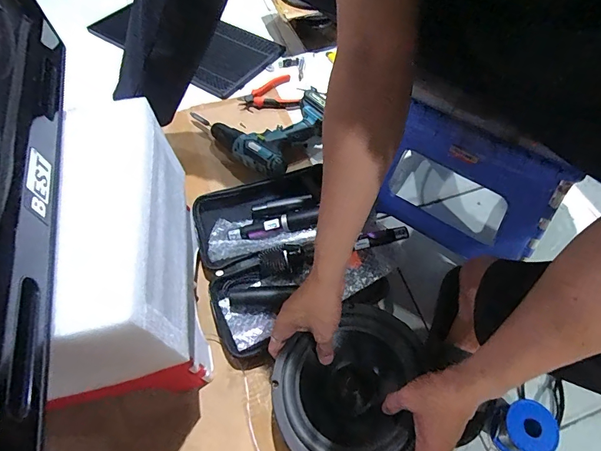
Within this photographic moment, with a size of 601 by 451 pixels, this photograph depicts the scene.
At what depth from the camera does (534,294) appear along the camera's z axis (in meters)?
0.337

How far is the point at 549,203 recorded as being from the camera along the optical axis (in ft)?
1.545

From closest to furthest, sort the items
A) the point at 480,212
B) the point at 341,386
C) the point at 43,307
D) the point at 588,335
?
the point at 588,335, the point at 43,307, the point at 341,386, the point at 480,212

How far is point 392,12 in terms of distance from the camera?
14.04 inches

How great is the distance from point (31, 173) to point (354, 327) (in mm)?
412

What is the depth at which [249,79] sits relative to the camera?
972 mm

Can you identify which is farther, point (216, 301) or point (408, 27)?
point (216, 301)

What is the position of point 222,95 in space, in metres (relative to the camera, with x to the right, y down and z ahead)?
(-0.188, -0.319, 0.941)

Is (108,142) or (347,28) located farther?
(108,142)

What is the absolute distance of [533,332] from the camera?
0.326 m

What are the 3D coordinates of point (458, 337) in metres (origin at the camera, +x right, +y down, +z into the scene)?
(0.215, 0.151, 0.506)

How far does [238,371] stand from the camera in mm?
591

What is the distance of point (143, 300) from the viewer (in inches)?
14.91

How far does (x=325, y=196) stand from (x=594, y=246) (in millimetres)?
265

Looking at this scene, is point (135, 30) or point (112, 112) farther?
point (112, 112)

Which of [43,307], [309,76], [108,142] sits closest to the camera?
[43,307]

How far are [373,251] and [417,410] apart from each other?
25.8 cm

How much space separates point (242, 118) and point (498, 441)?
777 millimetres

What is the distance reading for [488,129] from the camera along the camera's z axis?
1.508ft

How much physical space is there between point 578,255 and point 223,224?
0.537 metres

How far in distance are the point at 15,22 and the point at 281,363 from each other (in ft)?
1.712

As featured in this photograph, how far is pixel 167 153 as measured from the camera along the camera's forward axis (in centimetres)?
54.8

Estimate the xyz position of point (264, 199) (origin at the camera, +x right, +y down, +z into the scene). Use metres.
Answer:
(-0.066, -0.048, 0.712)
